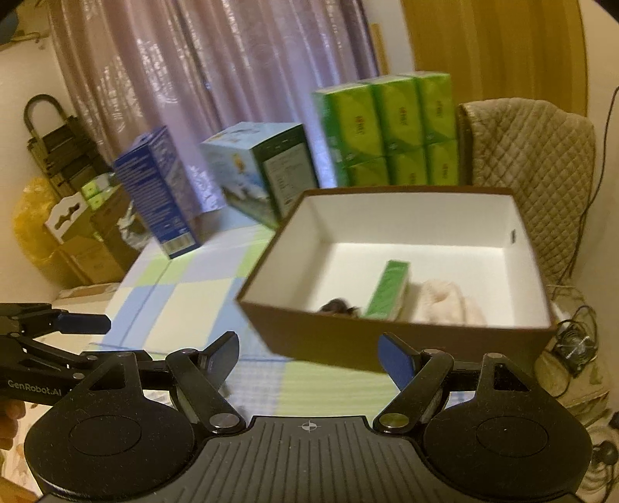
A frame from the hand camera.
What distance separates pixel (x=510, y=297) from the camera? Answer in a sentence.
Pixel (x=510, y=297) sits 348 millimetres from the camera.
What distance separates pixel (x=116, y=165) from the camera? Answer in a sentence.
Pixel (x=116, y=165) sits 480 millimetres from the camera.
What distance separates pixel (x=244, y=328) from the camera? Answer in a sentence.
Pixel (x=244, y=328) sits 447 millimetres from the camera.
